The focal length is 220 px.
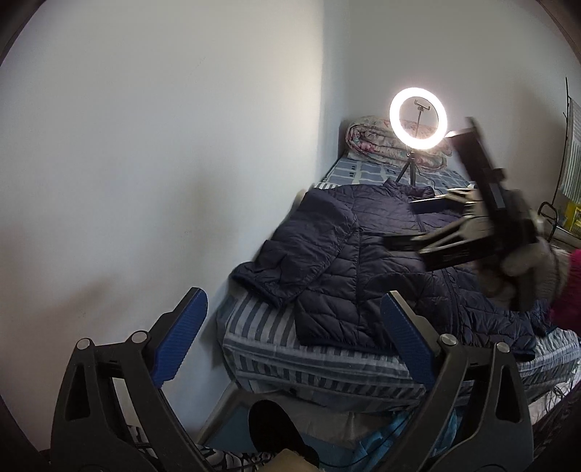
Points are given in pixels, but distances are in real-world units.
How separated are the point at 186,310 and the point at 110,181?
0.147 metres

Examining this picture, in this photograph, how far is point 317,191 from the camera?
2.237ft

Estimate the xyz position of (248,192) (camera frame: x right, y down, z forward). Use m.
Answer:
(-0.081, -0.063, 0.409)

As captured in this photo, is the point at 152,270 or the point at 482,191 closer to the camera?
the point at 482,191

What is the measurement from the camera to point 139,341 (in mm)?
61

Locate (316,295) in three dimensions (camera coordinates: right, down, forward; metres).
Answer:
(0.041, 0.118, 0.370)

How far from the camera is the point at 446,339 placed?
0.062m

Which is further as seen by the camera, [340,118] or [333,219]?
[340,118]

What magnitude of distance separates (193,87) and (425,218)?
0.704 meters

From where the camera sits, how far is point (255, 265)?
1.436 ft

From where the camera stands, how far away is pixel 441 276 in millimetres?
357

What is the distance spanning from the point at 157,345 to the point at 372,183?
1041mm

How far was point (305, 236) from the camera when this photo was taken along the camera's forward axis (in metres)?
0.505

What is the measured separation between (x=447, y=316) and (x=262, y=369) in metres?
0.324

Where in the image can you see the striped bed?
(309, 363)

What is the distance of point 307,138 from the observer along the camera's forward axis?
0.701 metres

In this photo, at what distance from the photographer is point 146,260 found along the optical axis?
20.3 cm

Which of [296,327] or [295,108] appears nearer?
[296,327]
